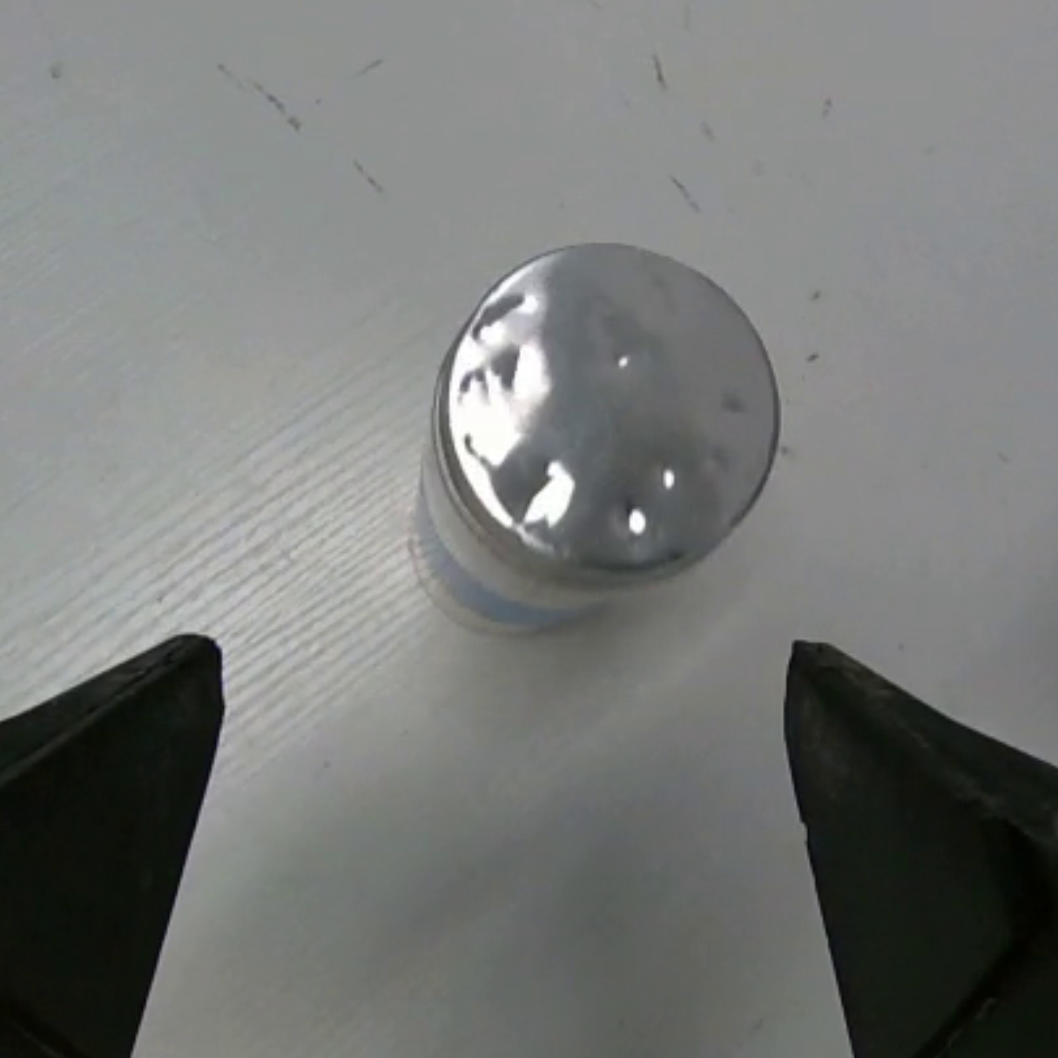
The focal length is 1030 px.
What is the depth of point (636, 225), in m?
0.338
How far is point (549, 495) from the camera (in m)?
0.166
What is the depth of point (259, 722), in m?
0.297
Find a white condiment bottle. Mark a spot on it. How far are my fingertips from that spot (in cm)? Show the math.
Where the fingertips would meet: at (497, 664), depth ~ 14.9 cm
White condiment bottle: at (607, 421), depth ~ 16.9 cm
Forward = object depth - fingertip depth = 16.9 - 14.9 = 2.0 cm
Right of the fingertips ~ 1.7 cm
Down from the fingertips ~ -3.7 cm
Total distance = sqrt(forward**2 + right**2 + down**2) = sqrt(2.0**2 + 1.7**2 + (-3.7)**2) = 4.5 cm
